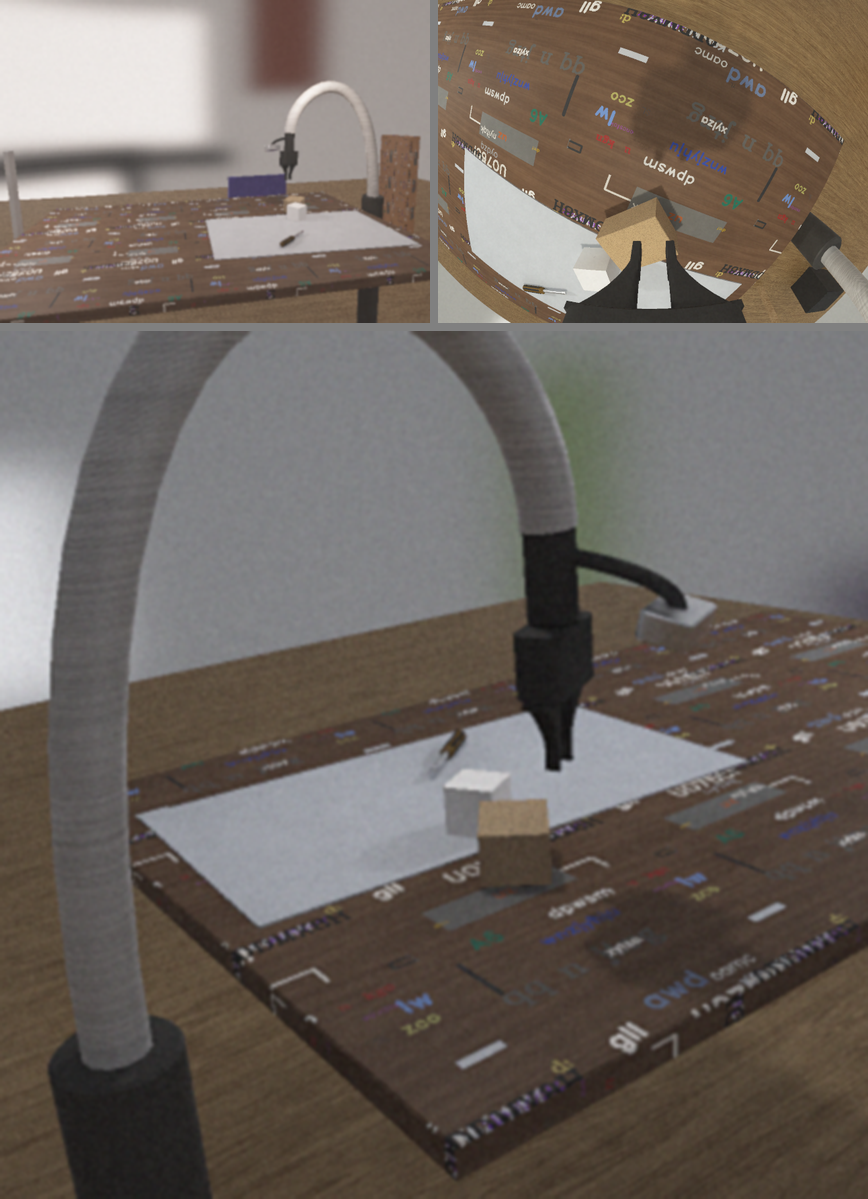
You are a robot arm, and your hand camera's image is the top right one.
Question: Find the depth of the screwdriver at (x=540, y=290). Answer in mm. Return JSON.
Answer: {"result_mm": 313}

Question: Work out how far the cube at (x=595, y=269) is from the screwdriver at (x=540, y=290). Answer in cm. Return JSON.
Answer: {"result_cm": 23.5}

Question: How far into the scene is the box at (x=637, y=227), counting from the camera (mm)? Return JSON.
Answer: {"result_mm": 208}

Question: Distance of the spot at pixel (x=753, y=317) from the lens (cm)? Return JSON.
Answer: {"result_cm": 165.7}

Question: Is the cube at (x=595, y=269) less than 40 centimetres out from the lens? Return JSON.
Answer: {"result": true}

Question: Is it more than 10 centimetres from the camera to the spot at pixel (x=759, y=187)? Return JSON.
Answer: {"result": true}

